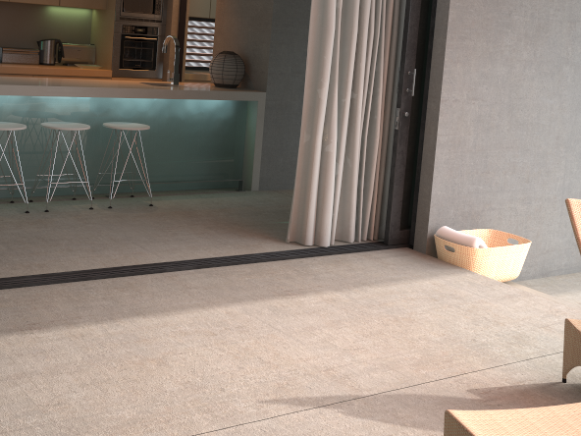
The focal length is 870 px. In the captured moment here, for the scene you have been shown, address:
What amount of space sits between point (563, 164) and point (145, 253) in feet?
11.3

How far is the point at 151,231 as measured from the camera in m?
6.12

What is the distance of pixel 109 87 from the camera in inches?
270

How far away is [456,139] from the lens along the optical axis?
617 centimetres

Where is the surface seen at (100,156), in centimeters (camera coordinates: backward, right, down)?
(-712, -157, -51)

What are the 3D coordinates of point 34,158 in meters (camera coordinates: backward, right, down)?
(-6.80, -2.02, -0.47)

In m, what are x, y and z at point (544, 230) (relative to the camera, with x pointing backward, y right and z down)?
(-6.95, 1.99, 0.09)

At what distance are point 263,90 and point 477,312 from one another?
11.3 ft

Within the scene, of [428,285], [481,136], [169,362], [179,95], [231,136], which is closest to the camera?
[169,362]

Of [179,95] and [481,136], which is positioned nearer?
[481,136]

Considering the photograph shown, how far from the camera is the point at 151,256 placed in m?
5.48

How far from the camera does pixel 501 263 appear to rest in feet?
19.8

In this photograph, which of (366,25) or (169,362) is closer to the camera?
(169,362)

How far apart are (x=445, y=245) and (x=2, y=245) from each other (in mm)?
2948

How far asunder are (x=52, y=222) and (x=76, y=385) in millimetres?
2711

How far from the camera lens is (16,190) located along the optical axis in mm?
6777

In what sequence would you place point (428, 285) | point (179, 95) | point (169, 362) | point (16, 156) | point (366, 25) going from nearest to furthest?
point (169, 362)
point (428, 285)
point (366, 25)
point (16, 156)
point (179, 95)

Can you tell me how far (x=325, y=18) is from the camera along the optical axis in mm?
5762

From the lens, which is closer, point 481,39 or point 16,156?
point 481,39

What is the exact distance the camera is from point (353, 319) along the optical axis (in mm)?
4713

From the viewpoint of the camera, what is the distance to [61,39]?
9218 mm

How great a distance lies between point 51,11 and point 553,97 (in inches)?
210

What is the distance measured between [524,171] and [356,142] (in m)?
1.45
